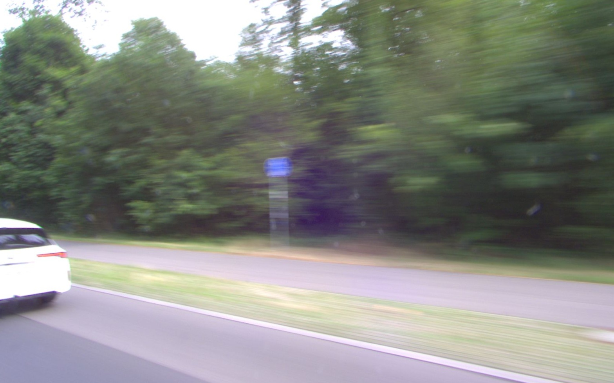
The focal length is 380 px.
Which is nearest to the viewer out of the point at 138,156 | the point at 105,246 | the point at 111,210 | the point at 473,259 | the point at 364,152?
the point at 473,259

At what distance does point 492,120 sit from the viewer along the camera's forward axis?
35.6ft

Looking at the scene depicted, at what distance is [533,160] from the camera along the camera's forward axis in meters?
9.28

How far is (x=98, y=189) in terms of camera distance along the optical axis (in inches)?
792

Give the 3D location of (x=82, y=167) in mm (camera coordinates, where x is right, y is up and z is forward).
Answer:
(-11167, 1153, 19719)

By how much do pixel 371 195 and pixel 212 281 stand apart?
637cm

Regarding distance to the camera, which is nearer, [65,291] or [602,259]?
[65,291]

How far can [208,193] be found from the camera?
53.5 ft

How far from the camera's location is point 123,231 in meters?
21.7

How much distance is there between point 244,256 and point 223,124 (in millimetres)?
9032

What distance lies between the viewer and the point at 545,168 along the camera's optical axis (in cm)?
921

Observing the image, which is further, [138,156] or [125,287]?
[138,156]

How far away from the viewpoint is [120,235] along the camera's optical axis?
2071 centimetres

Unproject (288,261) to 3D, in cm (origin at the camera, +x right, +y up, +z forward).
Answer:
(-51, -195, 1103)

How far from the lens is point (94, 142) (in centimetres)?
1750

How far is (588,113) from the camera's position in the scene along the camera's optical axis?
340 inches

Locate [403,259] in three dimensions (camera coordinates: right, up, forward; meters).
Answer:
(2.77, -1.86, 10.77)

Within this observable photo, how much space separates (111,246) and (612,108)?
57.3 ft

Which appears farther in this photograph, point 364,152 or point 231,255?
point 231,255

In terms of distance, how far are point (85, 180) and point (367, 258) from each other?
1652 cm

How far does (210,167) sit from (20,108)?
15251mm

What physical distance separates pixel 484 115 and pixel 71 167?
2157 centimetres

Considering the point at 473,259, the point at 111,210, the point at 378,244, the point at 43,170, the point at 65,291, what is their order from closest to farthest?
the point at 65,291, the point at 473,259, the point at 378,244, the point at 111,210, the point at 43,170
